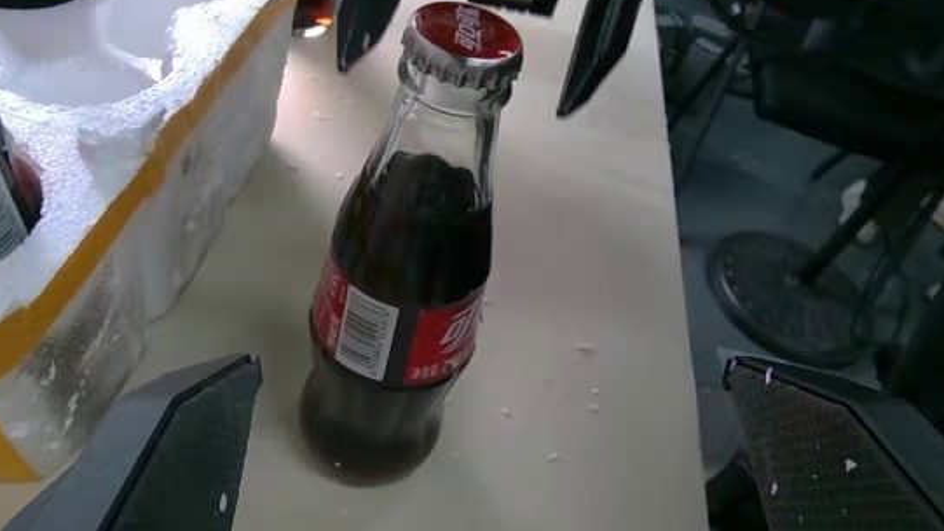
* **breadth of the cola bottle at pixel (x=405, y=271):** 4.4 cm.
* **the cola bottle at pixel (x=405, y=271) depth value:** 18.3 cm.
